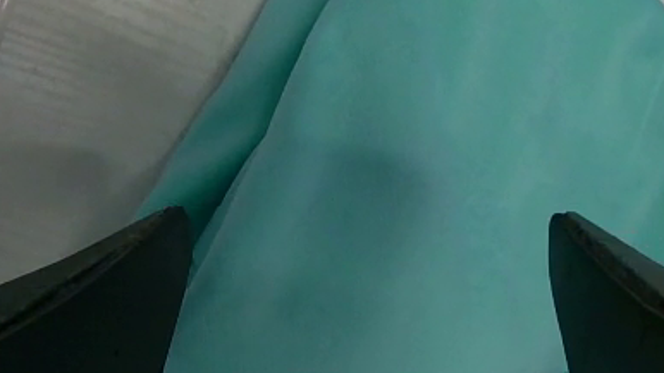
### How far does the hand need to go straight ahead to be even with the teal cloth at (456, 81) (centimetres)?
About 7.6 cm, forward only.

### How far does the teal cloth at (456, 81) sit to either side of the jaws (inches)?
About 1.0 in right.

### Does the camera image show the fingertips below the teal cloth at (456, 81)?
Yes.

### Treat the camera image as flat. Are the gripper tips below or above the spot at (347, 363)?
The gripper tips appear above the spot at (347, 363) in the camera image.

